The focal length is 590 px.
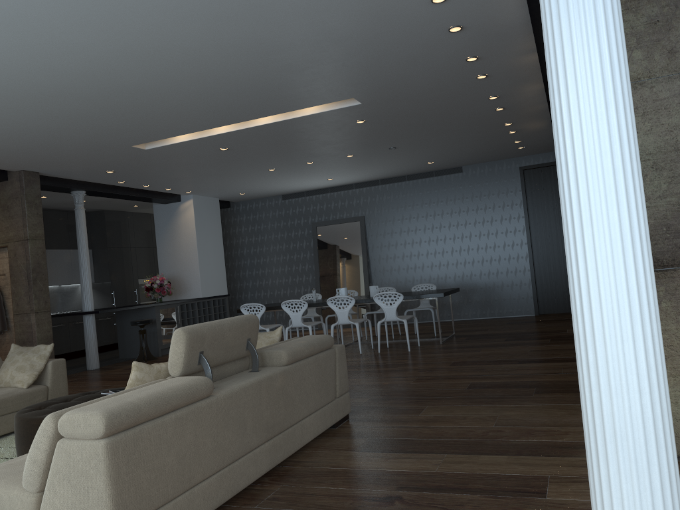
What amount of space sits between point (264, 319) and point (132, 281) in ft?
10.0

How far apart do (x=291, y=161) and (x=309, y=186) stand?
2.76 meters

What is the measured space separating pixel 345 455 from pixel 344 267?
869cm

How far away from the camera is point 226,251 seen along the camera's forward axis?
44.5 ft

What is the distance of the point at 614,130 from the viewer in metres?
1.24

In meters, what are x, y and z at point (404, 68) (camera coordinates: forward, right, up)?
(5.50, 0.60, 1.75)

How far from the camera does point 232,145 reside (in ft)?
25.8

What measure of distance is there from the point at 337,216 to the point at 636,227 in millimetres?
11333

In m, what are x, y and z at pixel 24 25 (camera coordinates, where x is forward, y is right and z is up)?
(3.92, -2.10, 1.53)

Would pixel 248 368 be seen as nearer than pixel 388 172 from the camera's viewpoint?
Yes

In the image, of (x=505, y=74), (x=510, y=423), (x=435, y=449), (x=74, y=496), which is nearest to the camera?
(x=74, y=496)

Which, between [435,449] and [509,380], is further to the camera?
[509,380]

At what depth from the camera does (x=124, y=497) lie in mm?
2359

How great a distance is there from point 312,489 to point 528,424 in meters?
1.66

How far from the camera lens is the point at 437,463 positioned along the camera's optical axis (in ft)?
11.1

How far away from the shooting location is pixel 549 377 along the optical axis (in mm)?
5439

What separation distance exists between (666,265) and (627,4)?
140 cm

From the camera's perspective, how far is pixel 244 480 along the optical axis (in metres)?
3.16

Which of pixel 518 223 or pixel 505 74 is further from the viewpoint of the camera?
pixel 518 223

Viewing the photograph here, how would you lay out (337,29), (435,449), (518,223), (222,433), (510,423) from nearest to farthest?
1. (222,433)
2. (435,449)
3. (510,423)
4. (337,29)
5. (518,223)

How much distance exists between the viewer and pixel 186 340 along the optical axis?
10.2 ft

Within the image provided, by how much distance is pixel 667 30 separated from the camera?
3076mm

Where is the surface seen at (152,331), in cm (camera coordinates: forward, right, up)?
(1043, -332, -135)
